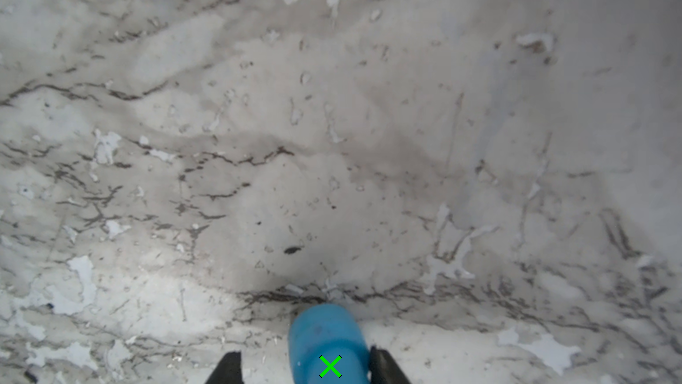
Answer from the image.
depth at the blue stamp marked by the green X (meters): 0.083
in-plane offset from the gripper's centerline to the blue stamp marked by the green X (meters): right by 0.009 / up by 0.012
